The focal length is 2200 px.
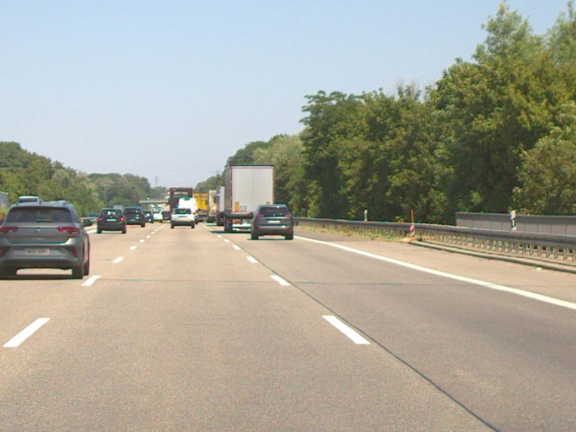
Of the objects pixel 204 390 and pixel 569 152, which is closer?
pixel 204 390

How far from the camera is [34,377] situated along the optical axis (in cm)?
1946

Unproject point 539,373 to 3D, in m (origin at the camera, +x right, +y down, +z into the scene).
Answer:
(2.27, 1.42, 19.93)

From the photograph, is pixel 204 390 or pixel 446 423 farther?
pixel 204 390

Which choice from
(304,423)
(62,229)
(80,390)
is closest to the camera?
(304,423)

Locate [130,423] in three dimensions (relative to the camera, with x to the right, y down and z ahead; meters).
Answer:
(-1.10, 1.45, 15.35)

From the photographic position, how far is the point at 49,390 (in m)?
17.9

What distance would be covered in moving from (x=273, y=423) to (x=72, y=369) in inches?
211

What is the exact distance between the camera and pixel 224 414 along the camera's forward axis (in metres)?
16.0

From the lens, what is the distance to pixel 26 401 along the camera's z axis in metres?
17.0

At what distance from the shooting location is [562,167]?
78001 millimetres

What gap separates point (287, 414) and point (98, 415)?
1387 mm

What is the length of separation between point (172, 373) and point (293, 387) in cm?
166

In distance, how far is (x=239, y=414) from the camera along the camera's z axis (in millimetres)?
16033

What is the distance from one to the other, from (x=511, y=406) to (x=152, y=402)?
9.15ft

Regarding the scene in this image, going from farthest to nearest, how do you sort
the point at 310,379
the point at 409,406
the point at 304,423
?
1. the point at 310,379
2. the point at 409,406
3. the point at 304,423

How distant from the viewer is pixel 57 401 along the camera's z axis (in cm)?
1693

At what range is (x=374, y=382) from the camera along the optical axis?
18864 mm

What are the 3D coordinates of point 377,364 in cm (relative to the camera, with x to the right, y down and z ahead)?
(84, 139, 2077)

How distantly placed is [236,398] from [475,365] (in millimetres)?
4023

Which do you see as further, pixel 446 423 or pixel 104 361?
pixel 104 361

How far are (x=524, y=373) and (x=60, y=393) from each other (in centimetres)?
448

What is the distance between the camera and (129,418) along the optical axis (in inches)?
623
